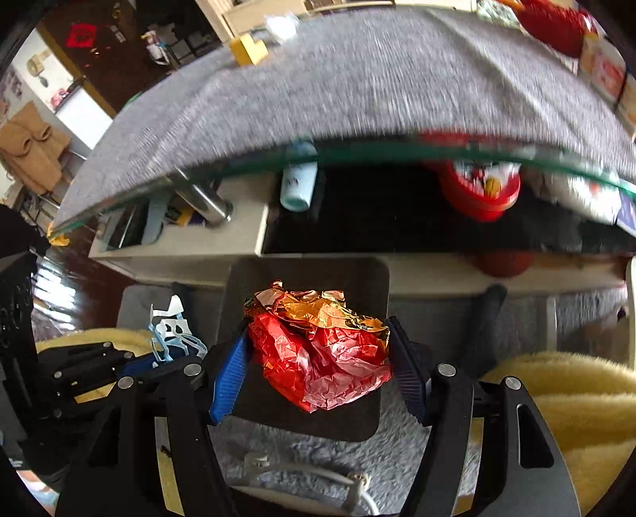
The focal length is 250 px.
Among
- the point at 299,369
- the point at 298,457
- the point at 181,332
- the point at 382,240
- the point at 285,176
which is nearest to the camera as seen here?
the point at 299,369

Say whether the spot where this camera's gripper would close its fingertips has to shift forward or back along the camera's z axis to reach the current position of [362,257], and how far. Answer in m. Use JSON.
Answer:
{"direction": "forward", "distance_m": 0.130}

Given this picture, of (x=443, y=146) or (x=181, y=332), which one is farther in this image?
(x=181, y=332)

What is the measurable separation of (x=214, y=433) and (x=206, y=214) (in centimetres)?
48.9

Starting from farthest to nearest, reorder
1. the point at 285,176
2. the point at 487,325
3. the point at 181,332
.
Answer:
the point at 487,325, the point at 285,176, the point at 181,332

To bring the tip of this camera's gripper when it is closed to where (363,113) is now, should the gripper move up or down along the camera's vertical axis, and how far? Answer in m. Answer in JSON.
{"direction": "up", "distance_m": 0.121}

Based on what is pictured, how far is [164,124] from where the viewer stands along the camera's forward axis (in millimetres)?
211

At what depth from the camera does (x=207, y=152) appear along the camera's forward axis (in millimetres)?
147

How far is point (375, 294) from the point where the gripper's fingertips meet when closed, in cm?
12.5

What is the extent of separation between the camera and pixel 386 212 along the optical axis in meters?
0.289

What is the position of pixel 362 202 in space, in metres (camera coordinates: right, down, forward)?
(0.057, -0.075, 0.302)

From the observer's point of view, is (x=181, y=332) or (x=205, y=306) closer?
(x=181, y=332)

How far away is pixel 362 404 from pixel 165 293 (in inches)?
25.20

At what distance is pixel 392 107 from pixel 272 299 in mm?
123

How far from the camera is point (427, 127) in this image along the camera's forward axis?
106mm

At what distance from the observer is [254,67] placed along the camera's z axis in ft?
0.668

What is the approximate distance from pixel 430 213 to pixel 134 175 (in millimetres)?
330

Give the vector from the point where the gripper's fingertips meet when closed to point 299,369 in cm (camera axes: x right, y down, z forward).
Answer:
(-0.8, 0.5, -4.0)

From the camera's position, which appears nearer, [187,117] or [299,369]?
[299,369]

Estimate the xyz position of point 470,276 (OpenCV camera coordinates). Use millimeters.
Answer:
(269, 26, 372)

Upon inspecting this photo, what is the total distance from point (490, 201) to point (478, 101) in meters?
0.145

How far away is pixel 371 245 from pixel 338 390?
208 millimetres

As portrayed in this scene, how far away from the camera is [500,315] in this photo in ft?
1.223

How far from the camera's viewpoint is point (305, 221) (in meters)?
0.314

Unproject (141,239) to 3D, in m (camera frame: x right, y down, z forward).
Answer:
(-0.329, -0.041, 0.369)

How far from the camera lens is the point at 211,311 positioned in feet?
1.793

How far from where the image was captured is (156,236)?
14.10 inches
